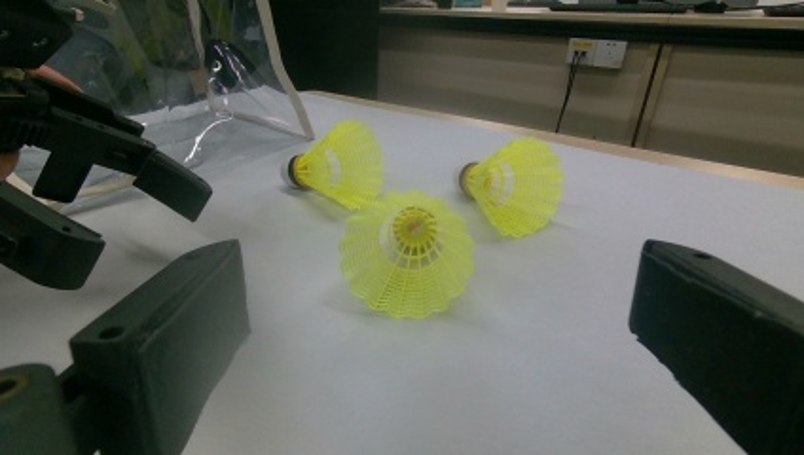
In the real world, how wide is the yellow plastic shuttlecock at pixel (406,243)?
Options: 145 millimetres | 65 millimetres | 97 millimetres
65 millimetres
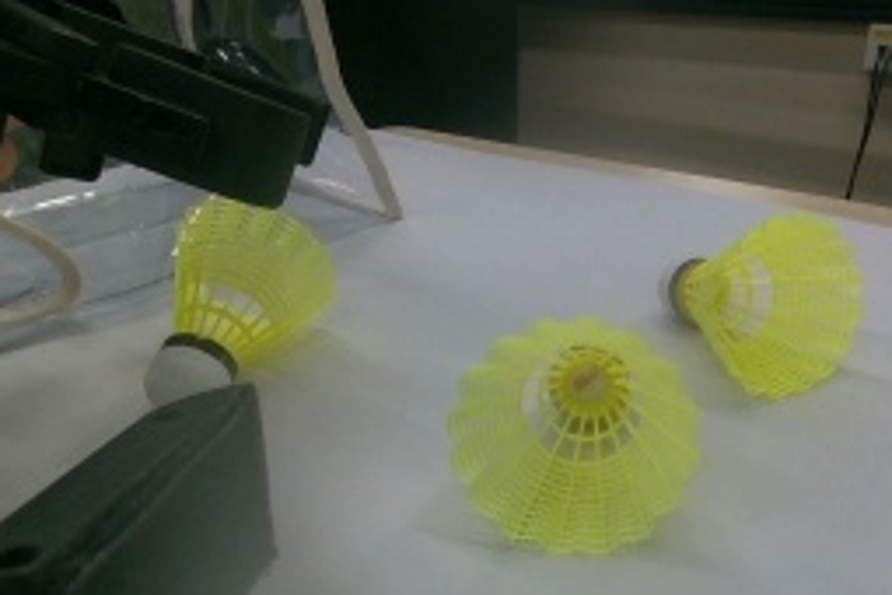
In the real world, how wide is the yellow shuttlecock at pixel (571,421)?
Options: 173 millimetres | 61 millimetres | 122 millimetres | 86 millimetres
61 millimetres
